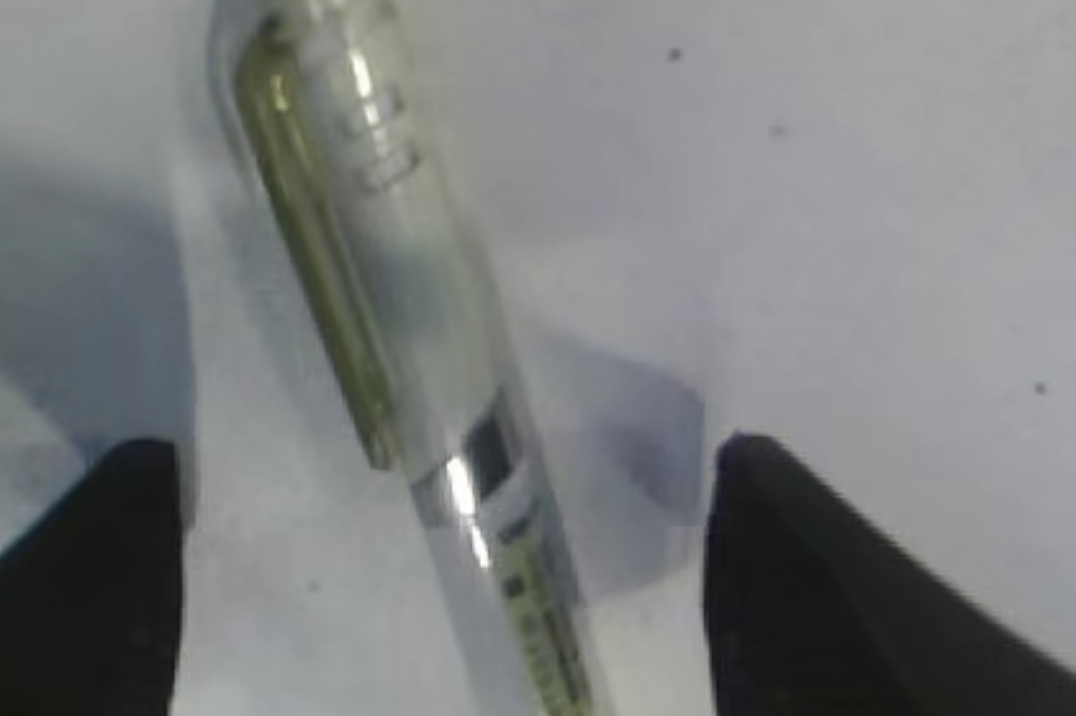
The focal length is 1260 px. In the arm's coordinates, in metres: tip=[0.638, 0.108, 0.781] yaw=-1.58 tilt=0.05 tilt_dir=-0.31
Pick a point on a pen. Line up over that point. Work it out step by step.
Pen: at (407, 368)
Spot straight below the gripper: (444, 529)
Offset right in the picture ≈ -0.003 m
Offset up in the picture ≈ 0.019 m
Picture right, in the arm's axes = (cos(yaw), sin(yaw)) = (cos(-1.58), sin(-1.58)) = (-0.009, -1.000)
Picture up, in the arm's axes = (-sin(yaw), cos(yaw)) = (1.000, -0.009)
Move = offset right × picture right + offset up × picture up = -0.003 × (-0.009, -1.000) + 0.019 × (1.000, -0.009) = (0.019, 0.003) m
Goal = tip + move = (0.638, 0.108) + (0.019, 0.003) = (0.657, 0.111) m
Distance to move = √(0.019² + 0.003²) = 0.019 m
Lined up already (within 0.02 m)? 0.019 < 0.02, so yes
